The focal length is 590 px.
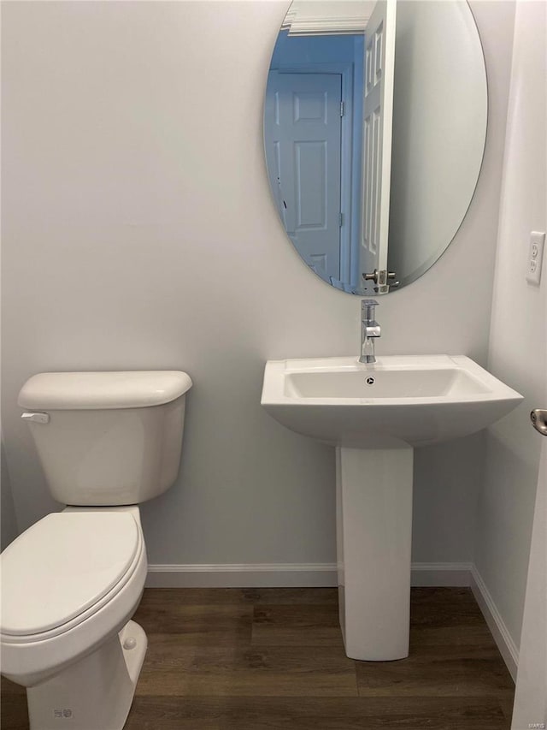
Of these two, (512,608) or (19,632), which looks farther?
(512,608)

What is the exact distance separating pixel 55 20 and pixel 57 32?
3 centimetres

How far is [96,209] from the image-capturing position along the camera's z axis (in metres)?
1.66

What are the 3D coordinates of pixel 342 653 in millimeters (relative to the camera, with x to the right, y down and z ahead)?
(196, 821, 1695)

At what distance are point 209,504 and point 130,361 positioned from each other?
1.73ft

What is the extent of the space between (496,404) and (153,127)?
113 centimetres

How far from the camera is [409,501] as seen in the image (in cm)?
157

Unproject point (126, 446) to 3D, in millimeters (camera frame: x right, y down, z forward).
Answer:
(-402, 223, 1632)

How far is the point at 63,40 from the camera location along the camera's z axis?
155 centimetres

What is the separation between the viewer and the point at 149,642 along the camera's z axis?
1752 mm

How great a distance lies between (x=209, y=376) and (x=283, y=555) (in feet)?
2.14

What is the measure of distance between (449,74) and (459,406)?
91 centimetres

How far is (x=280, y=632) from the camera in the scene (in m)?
1.78

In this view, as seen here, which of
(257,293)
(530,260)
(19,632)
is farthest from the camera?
(257,293)

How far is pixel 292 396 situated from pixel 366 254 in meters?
0.47

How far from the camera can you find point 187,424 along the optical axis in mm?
1837

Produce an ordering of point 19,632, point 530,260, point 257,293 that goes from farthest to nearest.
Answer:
point 257,293 > point 530,260 > point 19,632

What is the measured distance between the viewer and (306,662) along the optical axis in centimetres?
166

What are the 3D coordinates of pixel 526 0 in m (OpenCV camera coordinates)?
(0.62, -0.90, 1.46)

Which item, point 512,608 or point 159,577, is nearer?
point 512,608

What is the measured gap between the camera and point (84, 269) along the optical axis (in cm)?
171

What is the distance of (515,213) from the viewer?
1.54m

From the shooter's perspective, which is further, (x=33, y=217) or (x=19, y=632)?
(x=33, y=217)
